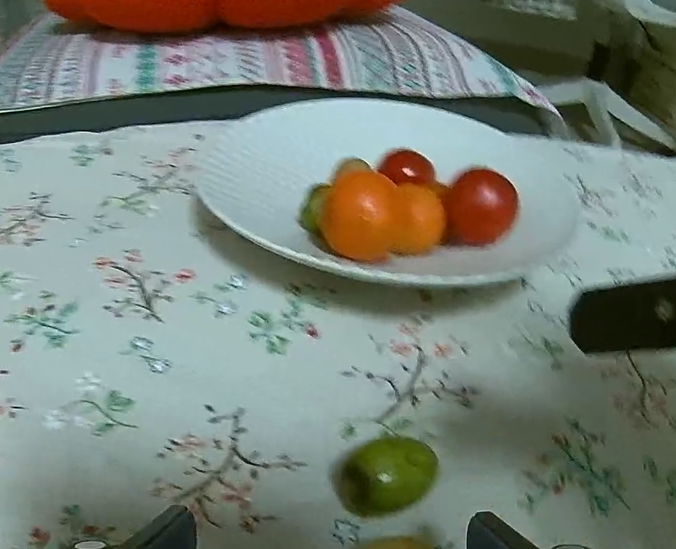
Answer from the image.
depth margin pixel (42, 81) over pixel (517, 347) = 0.136 meters
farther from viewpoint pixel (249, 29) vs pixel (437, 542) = Pixel (249, 29)
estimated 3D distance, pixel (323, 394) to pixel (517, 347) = 0.100 meters
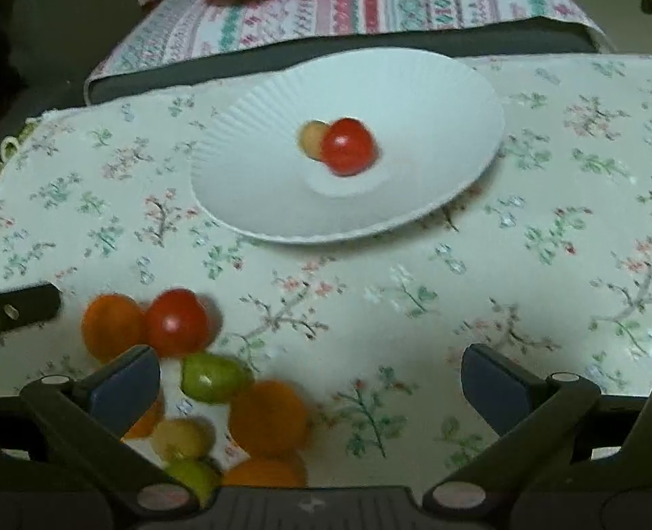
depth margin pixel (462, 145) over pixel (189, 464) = 0.089 meters
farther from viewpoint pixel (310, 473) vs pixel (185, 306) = Pixel (185, 306)
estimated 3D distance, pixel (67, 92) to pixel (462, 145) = 0.506 meters
